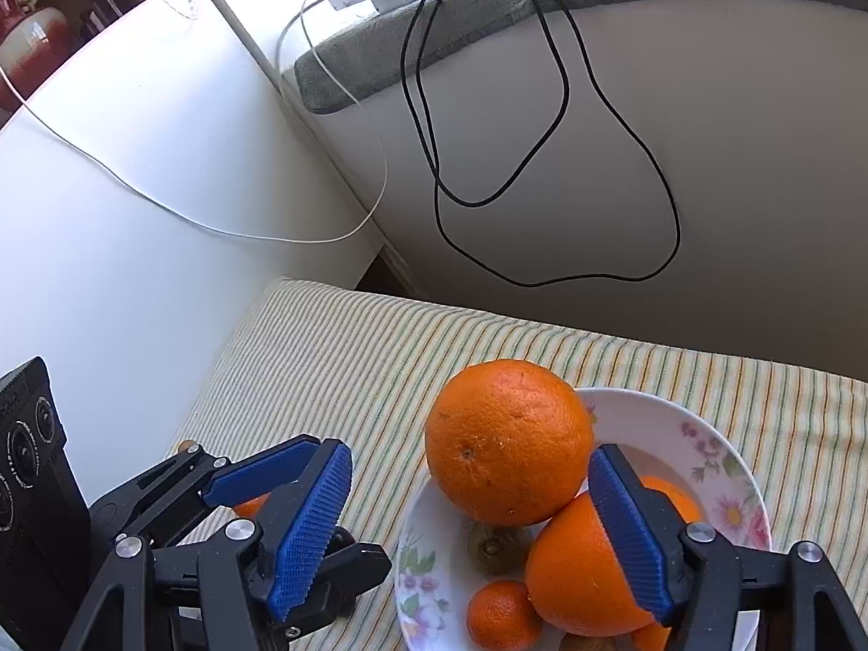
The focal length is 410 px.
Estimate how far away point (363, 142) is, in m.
0.426
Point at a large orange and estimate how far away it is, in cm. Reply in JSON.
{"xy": [510, 434], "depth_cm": 13.7}
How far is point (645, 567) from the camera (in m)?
0.069
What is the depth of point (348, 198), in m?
0.538
